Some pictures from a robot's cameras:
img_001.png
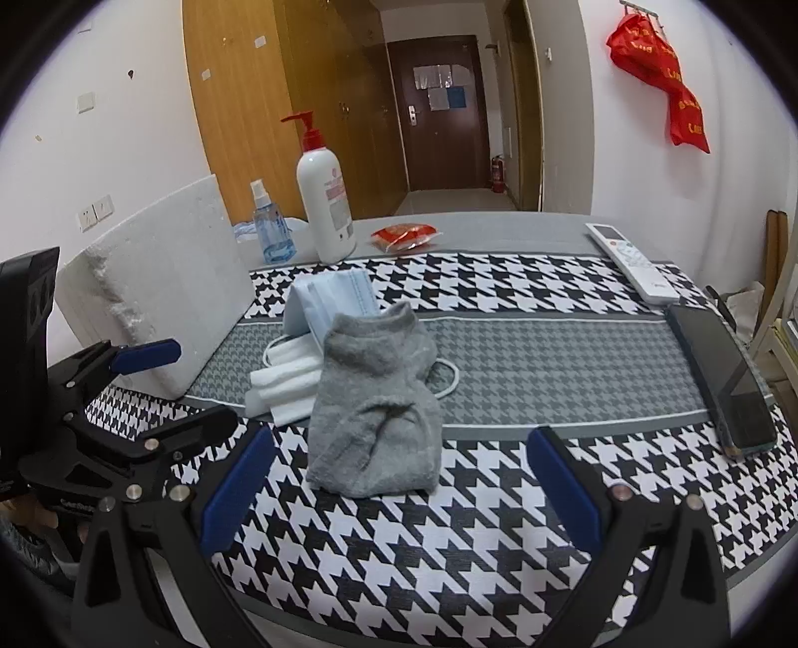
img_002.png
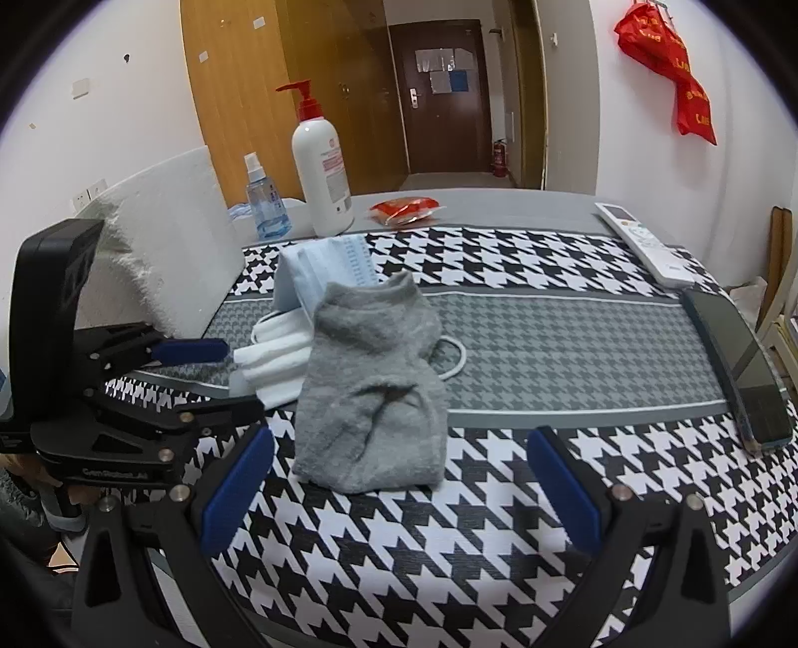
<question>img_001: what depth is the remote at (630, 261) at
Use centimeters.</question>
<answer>about 25.6 cm</answer>
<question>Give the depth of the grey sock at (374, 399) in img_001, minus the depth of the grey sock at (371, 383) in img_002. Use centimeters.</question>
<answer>2.3 cm</answer>
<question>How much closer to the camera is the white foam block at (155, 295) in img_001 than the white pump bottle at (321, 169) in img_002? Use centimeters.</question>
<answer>10.0 cm</answer>
